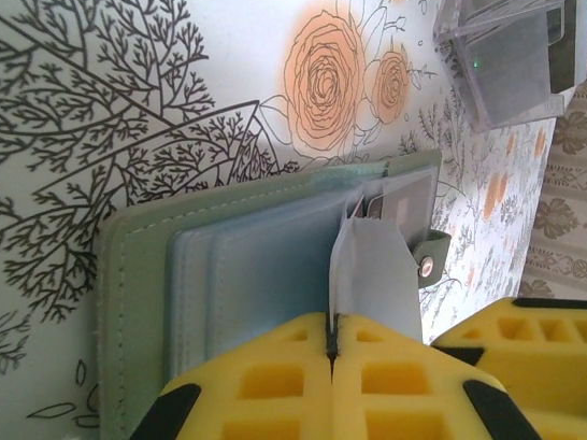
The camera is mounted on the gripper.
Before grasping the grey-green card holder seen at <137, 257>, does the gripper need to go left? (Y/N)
Y.
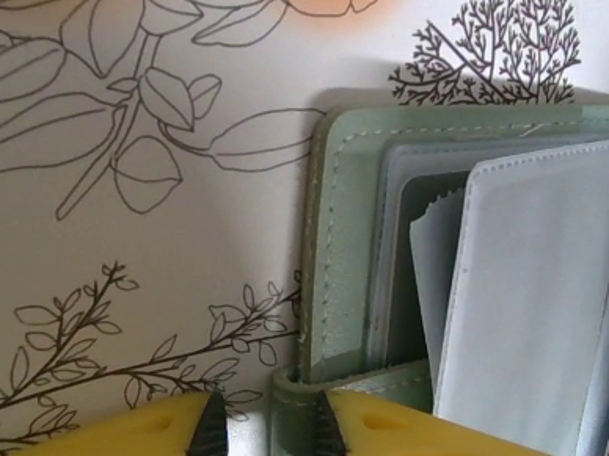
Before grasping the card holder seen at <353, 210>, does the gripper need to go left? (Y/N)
N.
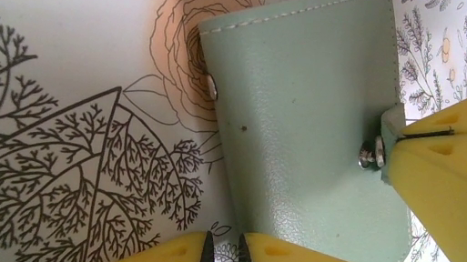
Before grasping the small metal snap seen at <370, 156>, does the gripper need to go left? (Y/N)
N.
